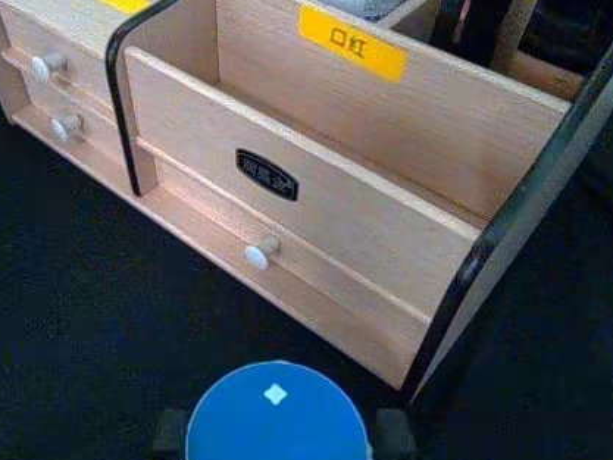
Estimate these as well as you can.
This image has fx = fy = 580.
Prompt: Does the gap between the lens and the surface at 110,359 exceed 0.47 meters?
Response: No.

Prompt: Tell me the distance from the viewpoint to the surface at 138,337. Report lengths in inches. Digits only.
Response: 9.7

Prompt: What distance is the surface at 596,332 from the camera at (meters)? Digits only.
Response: 0.262

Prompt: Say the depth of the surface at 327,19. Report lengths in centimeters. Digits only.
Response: 23.4

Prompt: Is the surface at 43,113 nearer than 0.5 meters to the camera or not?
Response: Yes.

